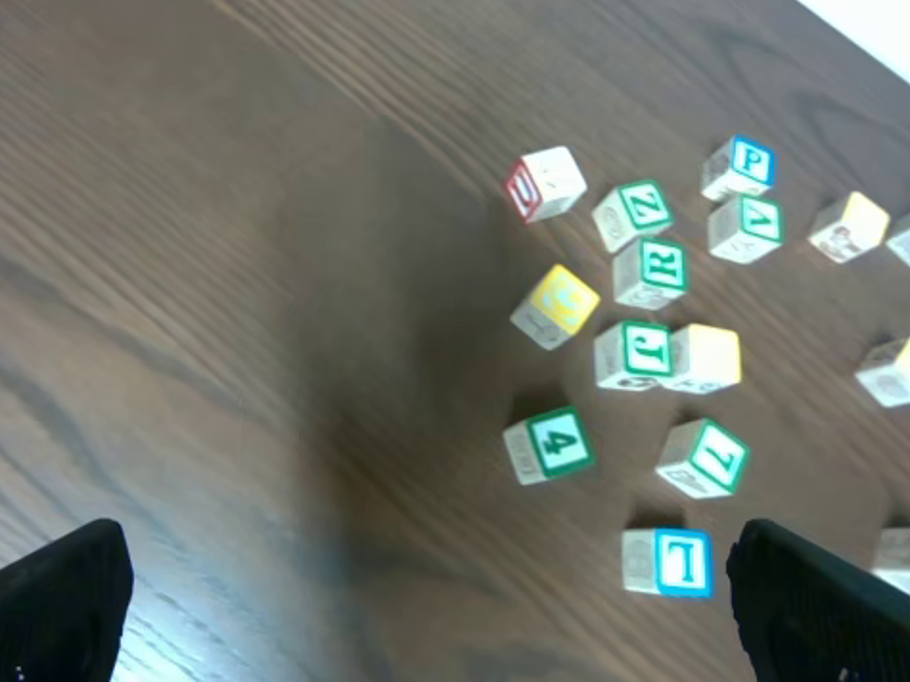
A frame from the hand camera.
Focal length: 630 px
- How far left/right must the TCP travel to sit in line with the small cube near (546, 439)?
- 59 millimetres right.
- Is the blue-edged cube near (738, 167) located on the left relative to the gripper in this image?
- Nope.
- Determine whether the gripper is lined up with the block near (546, 184) to a tolerance of 40 millimetres.
- Nope.
- how far ahead of the gripper tips is the small cube near (546, 439) along its axis
- 181 millimetres.
- Camera distance of the block near (546, 184)?
- 350 millimetres.
